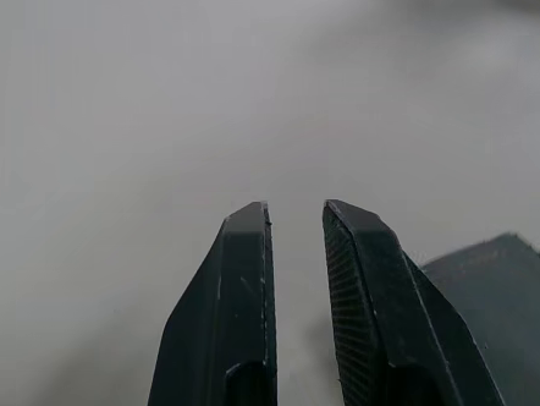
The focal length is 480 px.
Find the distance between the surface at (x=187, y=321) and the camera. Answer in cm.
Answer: That's 6.7 centimetres.
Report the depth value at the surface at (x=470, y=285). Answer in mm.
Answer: 135 millimetres, roughly.
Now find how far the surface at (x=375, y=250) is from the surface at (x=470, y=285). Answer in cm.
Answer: Roughly 7.3 centimetres.
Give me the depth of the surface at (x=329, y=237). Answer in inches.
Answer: Looks like 3.7 inches.
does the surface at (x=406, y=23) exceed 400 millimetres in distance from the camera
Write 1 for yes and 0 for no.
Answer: 0
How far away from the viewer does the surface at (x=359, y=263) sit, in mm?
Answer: Depth: 73 millimetres.
